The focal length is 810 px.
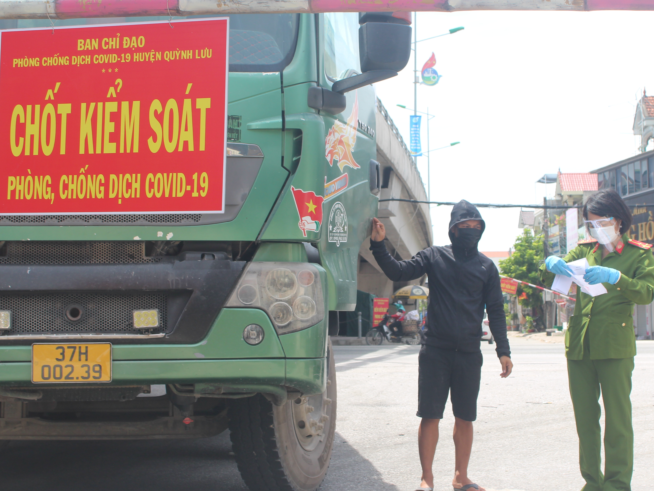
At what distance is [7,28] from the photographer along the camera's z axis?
400cm

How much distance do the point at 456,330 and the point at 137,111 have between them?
217cm

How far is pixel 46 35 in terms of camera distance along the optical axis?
3896mm

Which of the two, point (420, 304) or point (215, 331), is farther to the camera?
point (420, 304)

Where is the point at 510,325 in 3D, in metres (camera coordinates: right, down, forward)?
(15.28, 6.71, 67.23)

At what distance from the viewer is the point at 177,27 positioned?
386cm

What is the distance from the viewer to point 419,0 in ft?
11.6

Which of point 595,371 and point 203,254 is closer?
point 203,254

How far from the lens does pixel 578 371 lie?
4.53 m

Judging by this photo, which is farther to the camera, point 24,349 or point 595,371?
point 595,371

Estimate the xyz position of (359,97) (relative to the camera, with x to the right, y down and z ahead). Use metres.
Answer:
(0.20, -0.91, 5.01)

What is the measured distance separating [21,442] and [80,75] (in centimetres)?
410

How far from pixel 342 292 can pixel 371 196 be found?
103cm

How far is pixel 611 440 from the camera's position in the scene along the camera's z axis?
4.31 m

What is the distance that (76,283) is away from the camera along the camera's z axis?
363 cm

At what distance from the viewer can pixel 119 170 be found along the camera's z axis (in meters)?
3.76

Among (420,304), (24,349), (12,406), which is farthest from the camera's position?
(420,304)

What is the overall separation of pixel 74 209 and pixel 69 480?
226 centimetres

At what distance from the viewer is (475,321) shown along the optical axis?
15.7ft

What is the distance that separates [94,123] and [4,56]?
0.55m

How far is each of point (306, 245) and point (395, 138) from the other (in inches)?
636

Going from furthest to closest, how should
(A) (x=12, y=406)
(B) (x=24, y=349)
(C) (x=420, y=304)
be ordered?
(C) (x=420, y=304), (A) (x=12, y=406), (B) (x=24, y=349)

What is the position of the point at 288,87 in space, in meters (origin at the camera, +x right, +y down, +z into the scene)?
(-0.18, -0.76, 3.88)
